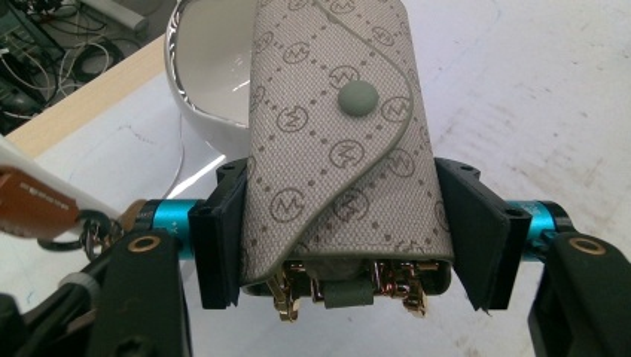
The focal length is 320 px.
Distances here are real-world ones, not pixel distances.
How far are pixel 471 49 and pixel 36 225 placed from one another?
33.1 centimetres

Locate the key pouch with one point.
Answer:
(338, 140)

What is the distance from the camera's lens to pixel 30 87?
116.5cm

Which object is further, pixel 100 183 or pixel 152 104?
pixel 152 104

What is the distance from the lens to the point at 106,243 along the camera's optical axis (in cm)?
15.6

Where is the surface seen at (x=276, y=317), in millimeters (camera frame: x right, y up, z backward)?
(-25, -89, -207)

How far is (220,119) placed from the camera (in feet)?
0.551

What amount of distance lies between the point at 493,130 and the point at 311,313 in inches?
7.70

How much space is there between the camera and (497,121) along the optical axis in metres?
0.258

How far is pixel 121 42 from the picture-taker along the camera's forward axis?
131.7cm

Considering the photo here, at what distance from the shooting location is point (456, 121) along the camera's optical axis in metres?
0.260

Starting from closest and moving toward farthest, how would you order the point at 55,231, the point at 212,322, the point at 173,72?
the point at 55,231, the point at 173,72, the point at 212,322

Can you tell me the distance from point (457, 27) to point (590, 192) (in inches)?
7.25

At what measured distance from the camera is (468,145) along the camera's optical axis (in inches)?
9.84

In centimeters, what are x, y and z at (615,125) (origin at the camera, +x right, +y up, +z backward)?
(23.1, 4.1, -24.7)

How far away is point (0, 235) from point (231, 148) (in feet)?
0.696

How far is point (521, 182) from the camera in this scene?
23.3 centimetres

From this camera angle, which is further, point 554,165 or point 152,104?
point 152,104
